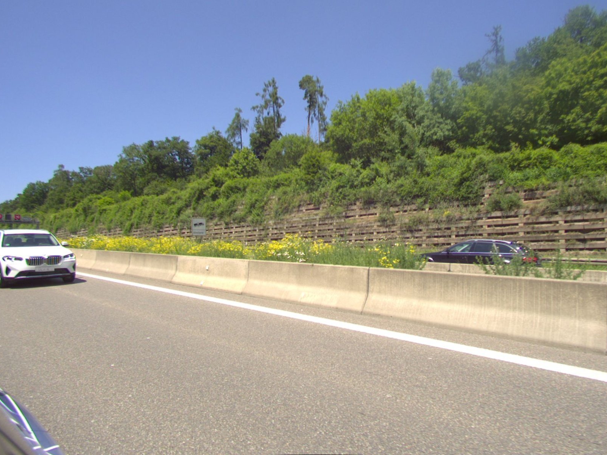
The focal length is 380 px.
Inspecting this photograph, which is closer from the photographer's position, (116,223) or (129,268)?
(129,268)

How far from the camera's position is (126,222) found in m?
73.6

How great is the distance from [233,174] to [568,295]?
5798 centimetres

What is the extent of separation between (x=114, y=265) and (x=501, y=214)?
24486mm

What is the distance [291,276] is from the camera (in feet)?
26.5

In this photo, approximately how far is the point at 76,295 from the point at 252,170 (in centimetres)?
5389

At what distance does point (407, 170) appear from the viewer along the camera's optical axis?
1279 inches

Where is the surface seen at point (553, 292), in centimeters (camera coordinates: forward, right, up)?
(474, 323, -82)

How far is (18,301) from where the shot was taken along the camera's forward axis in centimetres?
885

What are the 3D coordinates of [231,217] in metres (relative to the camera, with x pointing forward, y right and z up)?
(49.28, -9.17, 1.33)

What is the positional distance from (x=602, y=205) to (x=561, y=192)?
2.36 meters

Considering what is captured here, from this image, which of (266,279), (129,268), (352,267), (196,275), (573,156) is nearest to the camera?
(352,267)

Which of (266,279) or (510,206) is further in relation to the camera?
(510,206)

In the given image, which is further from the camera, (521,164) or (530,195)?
(521,164)

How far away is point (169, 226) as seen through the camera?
61060 mm

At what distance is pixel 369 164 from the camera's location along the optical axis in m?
36.4

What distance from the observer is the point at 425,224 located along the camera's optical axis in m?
30.3

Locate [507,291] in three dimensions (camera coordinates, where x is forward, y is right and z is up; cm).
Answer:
(516, 285, -87)

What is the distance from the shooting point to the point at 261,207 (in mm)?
46034

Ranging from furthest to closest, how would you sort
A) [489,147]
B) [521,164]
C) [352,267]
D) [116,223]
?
[116,223] → [489,147] → [521,164] → [352,267]

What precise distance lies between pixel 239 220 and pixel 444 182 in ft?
86.8

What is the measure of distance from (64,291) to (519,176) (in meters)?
28.0

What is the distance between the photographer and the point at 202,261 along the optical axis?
10.6 m
